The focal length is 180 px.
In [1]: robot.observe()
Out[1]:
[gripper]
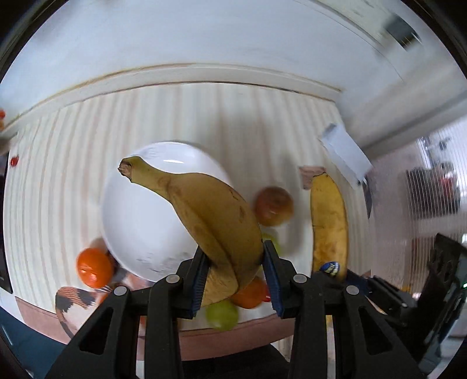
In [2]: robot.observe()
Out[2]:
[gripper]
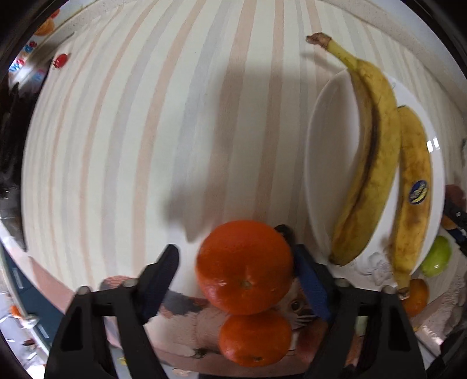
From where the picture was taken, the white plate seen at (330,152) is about 12.0 cm away.
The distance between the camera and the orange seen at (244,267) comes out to 9.3 cm.
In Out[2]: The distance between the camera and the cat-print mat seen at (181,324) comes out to 14.6 cm.
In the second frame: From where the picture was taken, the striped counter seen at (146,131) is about 13.3 cm away.
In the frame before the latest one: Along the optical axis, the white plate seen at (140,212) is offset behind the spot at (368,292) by 12.4 cm.
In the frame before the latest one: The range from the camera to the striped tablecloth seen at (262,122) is 35.2 cm.
